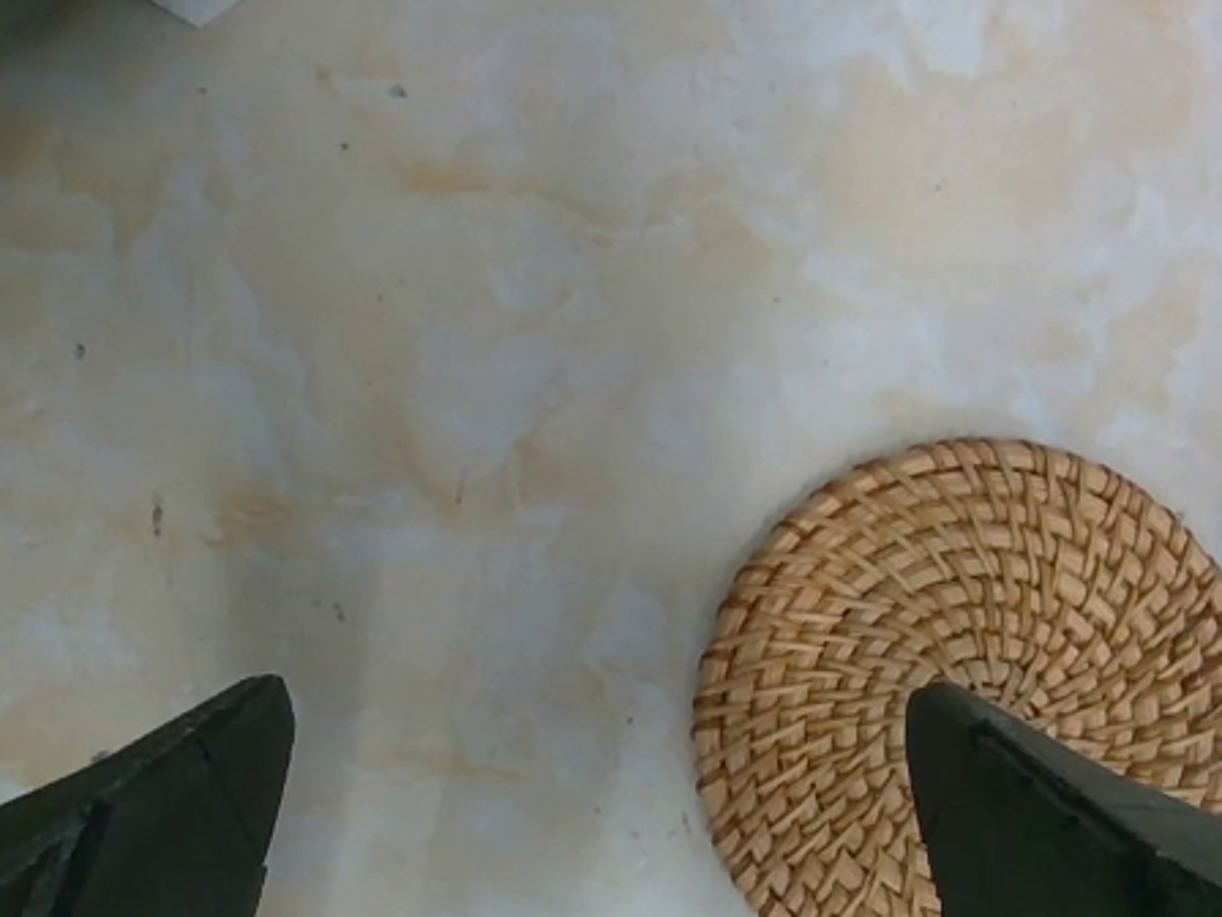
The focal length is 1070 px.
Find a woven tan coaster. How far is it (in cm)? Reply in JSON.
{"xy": [1010, 571], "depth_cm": 19.7}
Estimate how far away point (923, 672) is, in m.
0.196
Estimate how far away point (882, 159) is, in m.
0.202
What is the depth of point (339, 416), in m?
0.198
